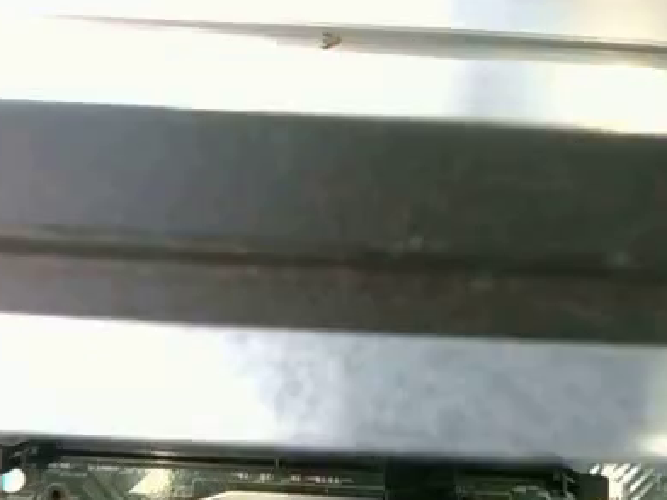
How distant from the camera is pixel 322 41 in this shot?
0.222 meters

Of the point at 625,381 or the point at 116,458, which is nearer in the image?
the point at 625,381

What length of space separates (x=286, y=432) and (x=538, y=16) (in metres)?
0.214

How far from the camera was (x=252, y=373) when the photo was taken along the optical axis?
0.038 meters

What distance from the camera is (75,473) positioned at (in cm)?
18.6

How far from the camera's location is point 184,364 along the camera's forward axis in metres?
0.038

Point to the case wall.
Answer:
(383, 208)

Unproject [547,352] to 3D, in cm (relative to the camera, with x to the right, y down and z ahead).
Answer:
(1.2, 0.6, 3.8)

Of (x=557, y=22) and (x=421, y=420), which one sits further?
(x=557, y=22)

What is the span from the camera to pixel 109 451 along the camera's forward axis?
0.186 m

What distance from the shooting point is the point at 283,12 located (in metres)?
0.221

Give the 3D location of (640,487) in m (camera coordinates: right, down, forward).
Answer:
(0.084, 0.065, 0.179)

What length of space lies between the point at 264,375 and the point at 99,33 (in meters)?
0.221

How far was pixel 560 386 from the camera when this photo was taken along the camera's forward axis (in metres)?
0.037

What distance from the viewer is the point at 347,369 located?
0.125ft

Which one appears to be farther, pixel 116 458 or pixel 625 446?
pixel 116 458

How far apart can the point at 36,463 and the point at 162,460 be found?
32 millimetres
